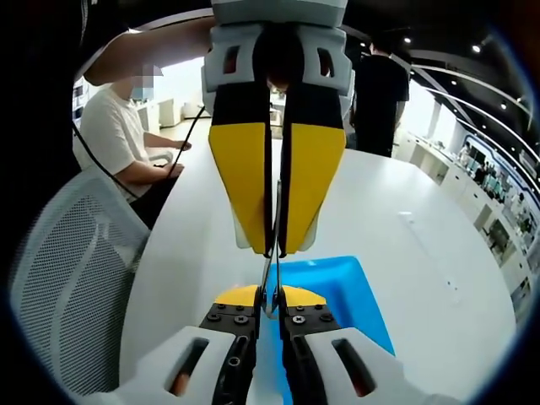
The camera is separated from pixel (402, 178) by 0.593 m.
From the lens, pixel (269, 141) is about 0.060 m away.
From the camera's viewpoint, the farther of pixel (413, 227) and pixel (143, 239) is pixel (413, 227).
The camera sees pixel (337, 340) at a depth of 0.050 m.
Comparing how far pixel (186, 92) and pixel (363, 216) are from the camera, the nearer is pixel (363, 216).
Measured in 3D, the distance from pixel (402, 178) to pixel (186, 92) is 4.471 m.
